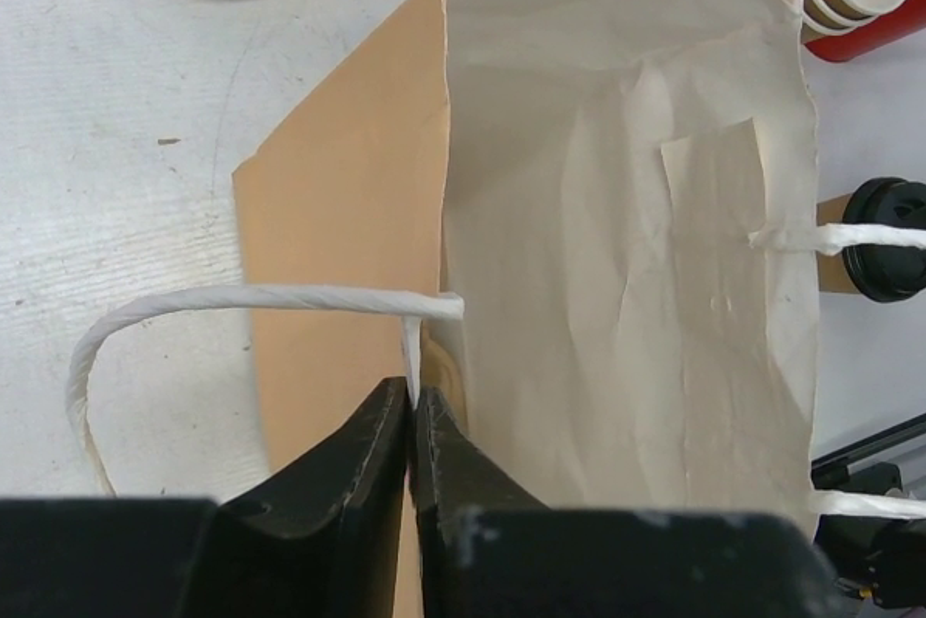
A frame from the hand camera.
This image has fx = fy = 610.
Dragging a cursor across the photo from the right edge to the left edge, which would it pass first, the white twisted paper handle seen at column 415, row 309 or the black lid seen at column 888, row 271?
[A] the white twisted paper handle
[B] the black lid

B

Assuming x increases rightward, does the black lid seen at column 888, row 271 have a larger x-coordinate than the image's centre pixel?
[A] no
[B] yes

B

